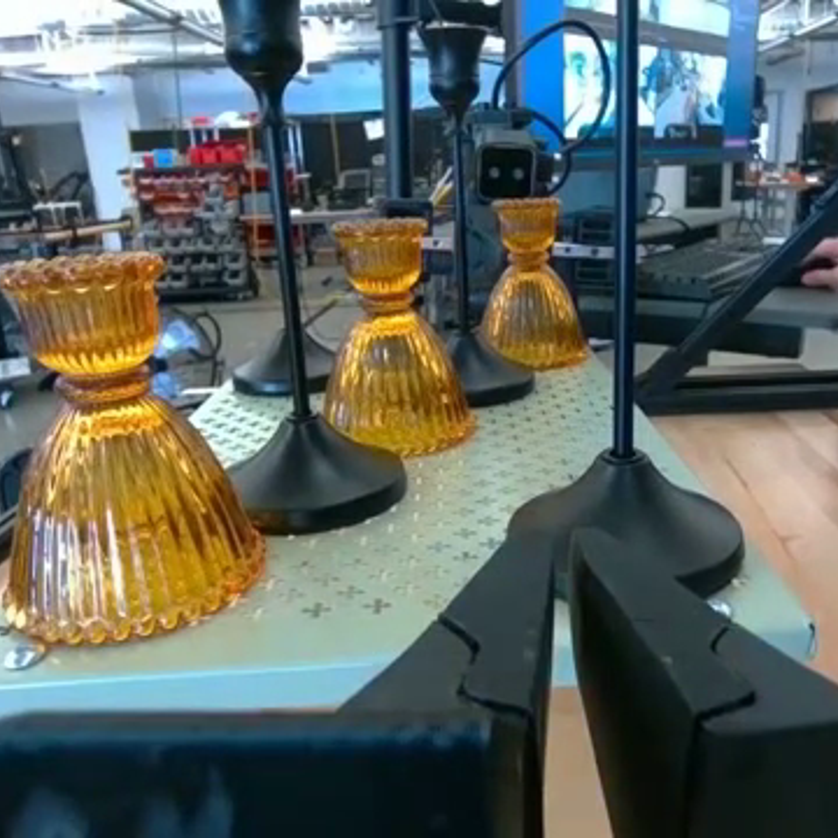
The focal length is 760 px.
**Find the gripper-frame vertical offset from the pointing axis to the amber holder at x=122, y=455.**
Down by 0.025 m

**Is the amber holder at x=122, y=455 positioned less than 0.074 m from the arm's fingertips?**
No

